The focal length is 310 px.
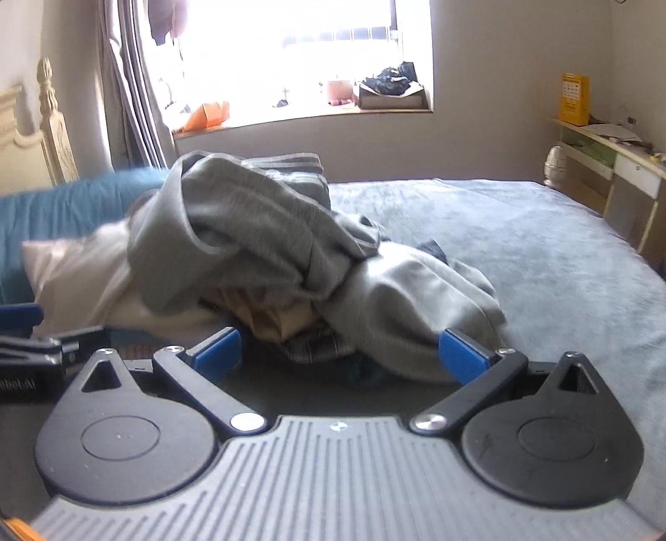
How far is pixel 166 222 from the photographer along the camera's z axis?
0.276 metres

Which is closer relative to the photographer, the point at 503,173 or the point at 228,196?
the point at 228,196

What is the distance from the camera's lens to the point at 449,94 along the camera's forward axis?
134.9 cm

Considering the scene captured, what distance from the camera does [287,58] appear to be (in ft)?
5.609

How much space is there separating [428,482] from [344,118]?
5.381ft

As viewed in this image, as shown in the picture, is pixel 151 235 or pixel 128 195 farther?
pixel 128 195

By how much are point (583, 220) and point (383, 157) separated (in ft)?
3.641

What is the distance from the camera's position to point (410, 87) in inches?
61.04

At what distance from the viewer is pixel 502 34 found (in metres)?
1.119

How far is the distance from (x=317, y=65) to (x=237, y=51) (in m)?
0.572

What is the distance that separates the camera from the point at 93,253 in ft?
1.079

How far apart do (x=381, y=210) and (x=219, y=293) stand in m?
0.494

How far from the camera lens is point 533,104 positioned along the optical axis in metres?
1.286

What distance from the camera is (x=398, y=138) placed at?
4.892 ft

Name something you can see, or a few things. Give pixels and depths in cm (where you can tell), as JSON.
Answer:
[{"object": "blue pillow", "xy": [75, 199]}, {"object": "grey sweatshirt", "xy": [249, 232], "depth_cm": 28.3}, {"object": "yellow box", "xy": [574, 99], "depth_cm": 106.4}, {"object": "grey bed", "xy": [541, 232], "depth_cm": 59.0}, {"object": "cream headboard", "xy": [50, 133]}, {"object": "cluttered window sill", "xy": [300, 112]}]

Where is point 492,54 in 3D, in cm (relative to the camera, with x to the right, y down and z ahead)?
(81.9, -117.2, 119.7)

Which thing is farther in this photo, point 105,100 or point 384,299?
point 105,100

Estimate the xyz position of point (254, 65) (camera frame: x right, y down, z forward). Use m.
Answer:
(-0.575, -1.418, 1.707)
